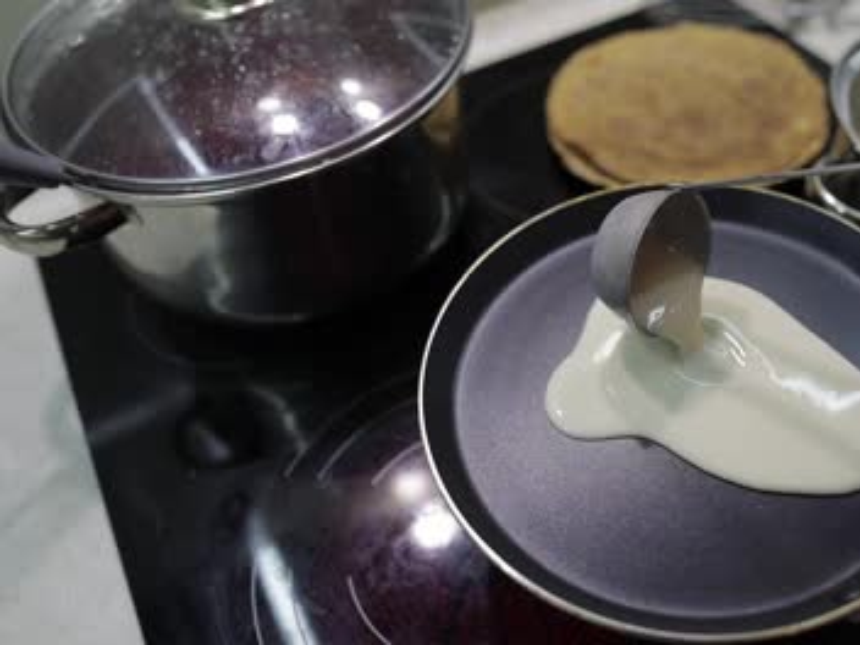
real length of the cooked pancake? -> Roughly 18.0 centimetres.
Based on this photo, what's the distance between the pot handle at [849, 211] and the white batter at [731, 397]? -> Close to 13.3 centimetres.
